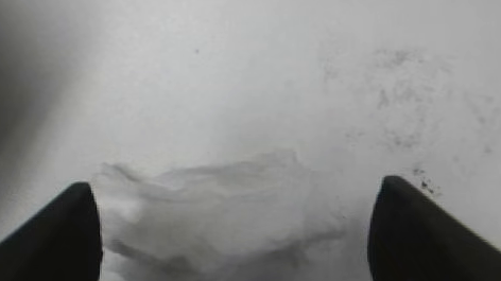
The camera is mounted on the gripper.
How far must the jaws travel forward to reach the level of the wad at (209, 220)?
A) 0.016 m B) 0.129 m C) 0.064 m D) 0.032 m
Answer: D
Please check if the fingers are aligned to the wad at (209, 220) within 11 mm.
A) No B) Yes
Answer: A
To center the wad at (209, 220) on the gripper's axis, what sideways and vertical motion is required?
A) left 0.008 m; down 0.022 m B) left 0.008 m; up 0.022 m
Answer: A
